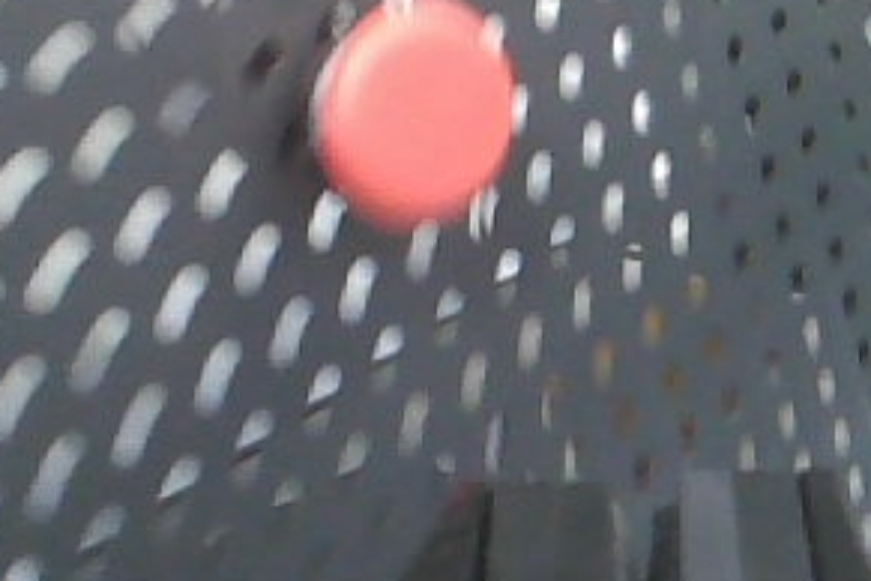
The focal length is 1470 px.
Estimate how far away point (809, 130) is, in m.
0.377
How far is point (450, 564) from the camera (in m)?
0.097
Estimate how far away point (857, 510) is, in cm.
40.3
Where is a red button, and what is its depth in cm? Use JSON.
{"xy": [417, 88], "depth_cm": 26.3}
